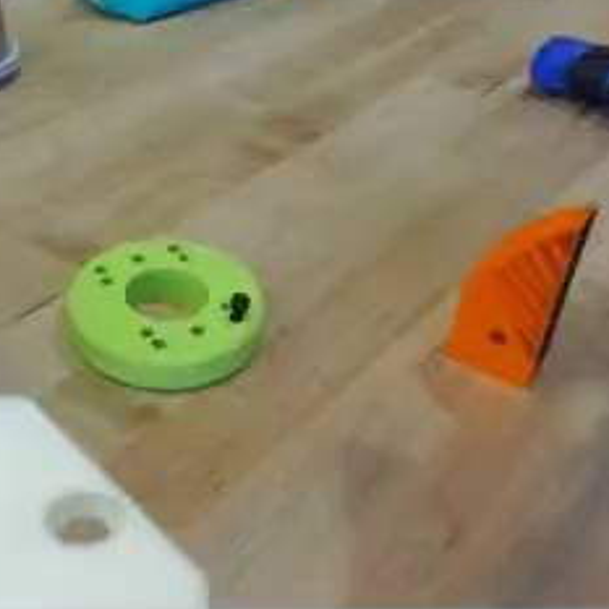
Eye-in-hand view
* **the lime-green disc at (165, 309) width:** 0.086 m
